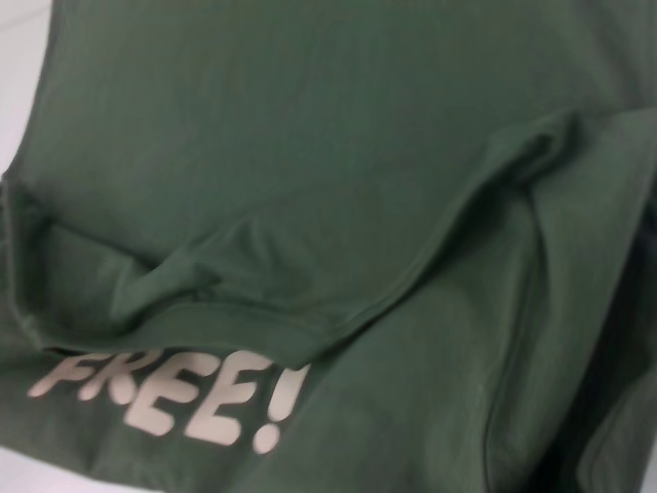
Input: For the point at <124, 151> and the point at <378, 160>, which is farther from the camera?
Output: the point at <124, 151>
Input: Is the point at <169, 220> set back farther from the camera than the point at <390, 37>?
Output: yes
Input: How far into the scene is the rumpled ridge at <340, 308>, counting from the camera?
Output: ~0.301 m
Input: Where along the depth axis is the point at <309, 232>, counting from the camera?
Output: ~0.323 m
